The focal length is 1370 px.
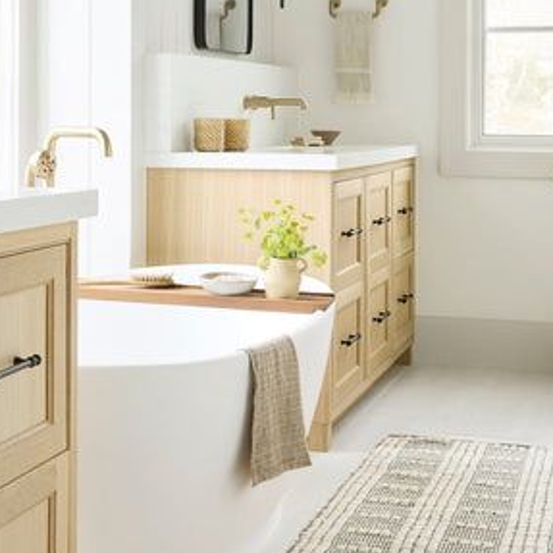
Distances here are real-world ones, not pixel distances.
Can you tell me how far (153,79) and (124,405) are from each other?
1.99 m

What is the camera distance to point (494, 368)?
586cm

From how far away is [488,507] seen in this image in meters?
3.70

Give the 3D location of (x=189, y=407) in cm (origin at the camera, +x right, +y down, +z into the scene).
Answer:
(-17, 26, 276)

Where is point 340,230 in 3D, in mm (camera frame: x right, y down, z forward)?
(203, -147, 4441)

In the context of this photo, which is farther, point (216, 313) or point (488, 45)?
point (488, 45)

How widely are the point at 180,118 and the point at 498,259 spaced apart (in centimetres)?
185

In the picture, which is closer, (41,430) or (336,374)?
(41,430)

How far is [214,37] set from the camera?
507 centimetres

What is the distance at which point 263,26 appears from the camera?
5862 mm

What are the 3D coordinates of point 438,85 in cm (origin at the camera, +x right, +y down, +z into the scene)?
(68, -80, 588)

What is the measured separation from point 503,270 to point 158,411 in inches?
134

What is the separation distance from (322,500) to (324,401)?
0.59 m

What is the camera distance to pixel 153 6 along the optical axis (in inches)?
176

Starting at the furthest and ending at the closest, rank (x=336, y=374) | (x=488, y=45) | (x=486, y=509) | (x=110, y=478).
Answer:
1. (x=488, y=45)
2. (x=336, y=374)
3. (x=486, y=509)
4. (x=110, y=478)

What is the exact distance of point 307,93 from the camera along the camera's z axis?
6.04m

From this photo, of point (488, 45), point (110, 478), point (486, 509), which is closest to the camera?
point (110, 478)

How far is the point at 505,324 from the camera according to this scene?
231 inches

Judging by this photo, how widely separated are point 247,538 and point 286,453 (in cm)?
25

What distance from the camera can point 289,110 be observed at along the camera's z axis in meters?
5.92

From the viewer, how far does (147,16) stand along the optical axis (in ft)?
14.5

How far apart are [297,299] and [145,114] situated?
3.21ft

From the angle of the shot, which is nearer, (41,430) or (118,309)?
(41,430)
